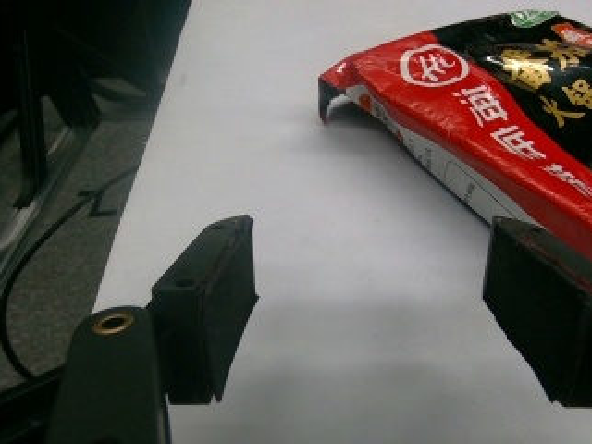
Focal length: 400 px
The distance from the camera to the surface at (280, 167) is 18 centimetres.
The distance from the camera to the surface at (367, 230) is 15 centimetres.
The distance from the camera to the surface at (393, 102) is 15 centimetres.
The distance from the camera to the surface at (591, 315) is 6 centimetres.
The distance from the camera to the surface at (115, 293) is 14 centimetres.
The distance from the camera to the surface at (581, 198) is 11 centimetres.
